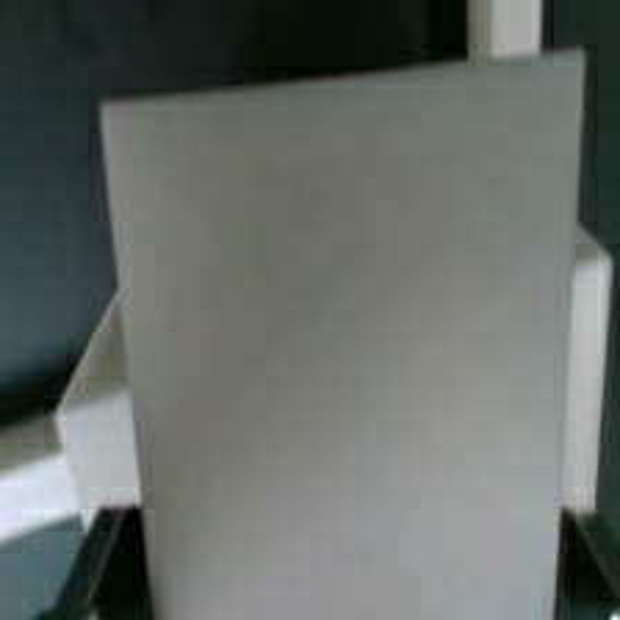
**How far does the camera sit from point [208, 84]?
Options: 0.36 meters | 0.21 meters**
0.21 meters

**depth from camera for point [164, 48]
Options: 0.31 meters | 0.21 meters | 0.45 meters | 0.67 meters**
0.21 meters

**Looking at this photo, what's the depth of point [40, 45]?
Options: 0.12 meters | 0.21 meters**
0.21 meters

